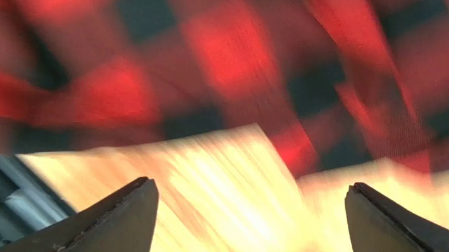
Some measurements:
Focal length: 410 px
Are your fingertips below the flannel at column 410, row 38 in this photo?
yes
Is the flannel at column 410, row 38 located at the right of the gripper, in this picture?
yes
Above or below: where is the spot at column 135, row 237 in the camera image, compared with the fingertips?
below
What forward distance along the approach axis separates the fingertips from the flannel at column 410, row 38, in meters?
0.120 m
